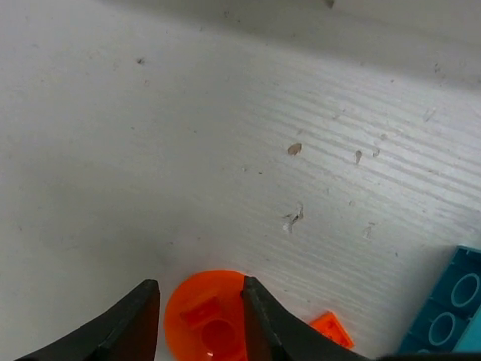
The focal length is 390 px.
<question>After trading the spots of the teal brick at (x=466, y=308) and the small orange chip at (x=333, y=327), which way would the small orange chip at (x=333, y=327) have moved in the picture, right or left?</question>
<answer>right</answer>
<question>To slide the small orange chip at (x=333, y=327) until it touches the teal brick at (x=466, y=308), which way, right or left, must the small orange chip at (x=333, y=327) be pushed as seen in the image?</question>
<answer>right</answer>
